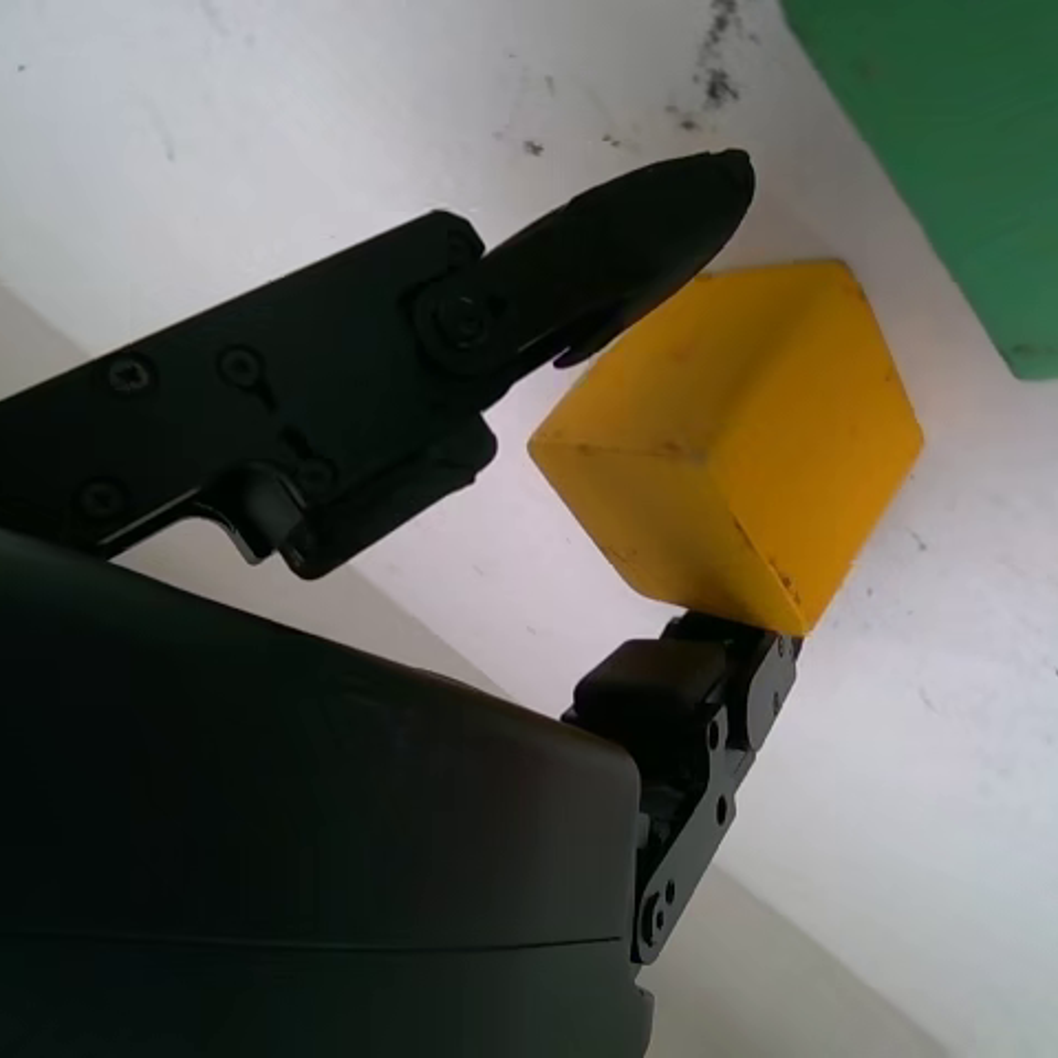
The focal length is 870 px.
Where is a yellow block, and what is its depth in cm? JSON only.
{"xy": [732, 474], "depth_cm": 14.1}
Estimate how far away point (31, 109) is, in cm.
33.9
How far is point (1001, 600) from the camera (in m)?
0.20
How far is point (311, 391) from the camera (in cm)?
8.1
